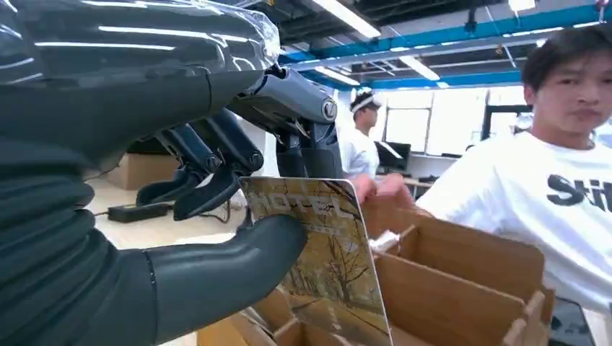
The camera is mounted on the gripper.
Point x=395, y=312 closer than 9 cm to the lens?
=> Nope
